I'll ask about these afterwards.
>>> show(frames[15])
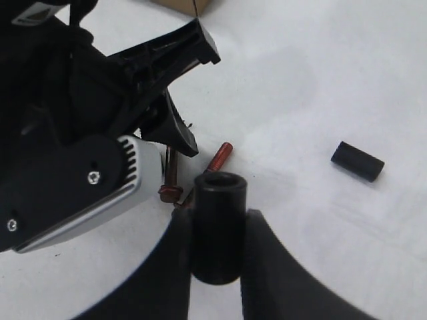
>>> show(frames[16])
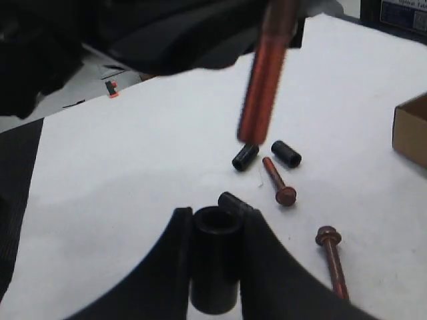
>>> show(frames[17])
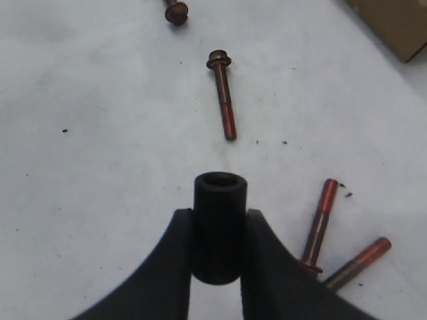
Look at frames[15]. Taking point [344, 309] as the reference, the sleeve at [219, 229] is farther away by 4.4 cm.
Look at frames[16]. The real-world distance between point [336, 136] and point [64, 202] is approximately 32.9 cm.
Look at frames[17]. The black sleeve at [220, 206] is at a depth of 10.6 cm.
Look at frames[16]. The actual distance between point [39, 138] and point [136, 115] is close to 16.2 cm.
